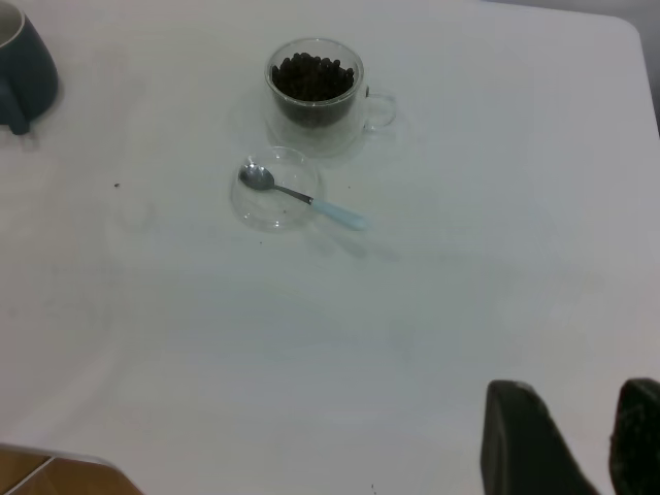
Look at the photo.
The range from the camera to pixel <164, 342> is 496 millimetres.
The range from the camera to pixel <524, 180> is 588 millimetres.
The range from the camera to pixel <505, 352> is 498 millimetres.
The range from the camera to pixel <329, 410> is 471 millimetres.
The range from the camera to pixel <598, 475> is 450 millimetres.
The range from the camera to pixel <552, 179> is 589 millimetres.
